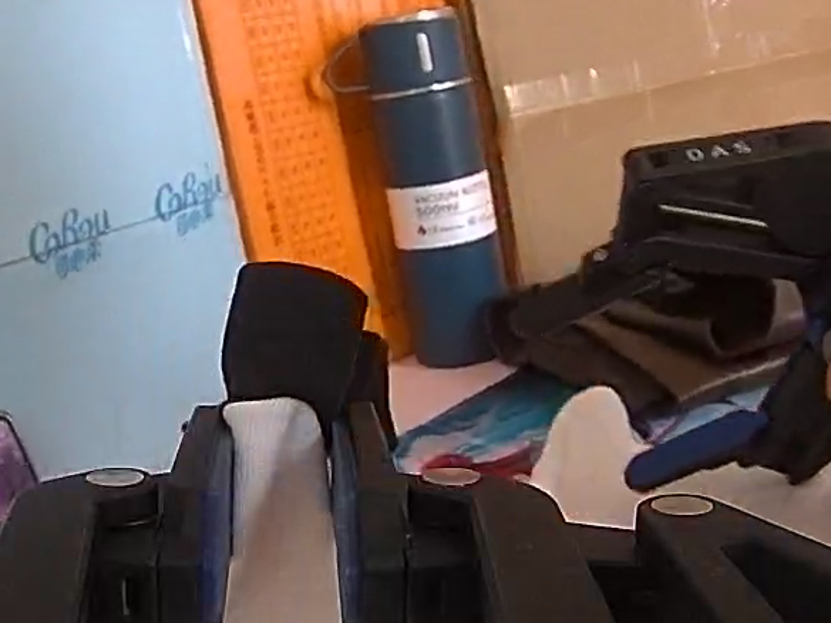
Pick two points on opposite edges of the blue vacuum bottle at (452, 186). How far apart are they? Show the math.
Physical size ≈ 6.7 cm
Endpoints: (387, 198), (489, 180)
Size in pixels = √((489 - 387)² + (198 - 180)²) = 104 px
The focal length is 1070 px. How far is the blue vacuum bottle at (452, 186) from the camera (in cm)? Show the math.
Depth = focal length × physical size / size in pixels = 1070 × 6.7 / 104 = 68.9 cm
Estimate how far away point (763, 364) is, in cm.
48.9
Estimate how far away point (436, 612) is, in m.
0.097
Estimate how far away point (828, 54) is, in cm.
81.6
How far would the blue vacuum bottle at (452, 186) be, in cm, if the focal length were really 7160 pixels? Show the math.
Depth = focal length × physical size / size in pixels = 7160 × 6.7 / 104 = 461.3 cm
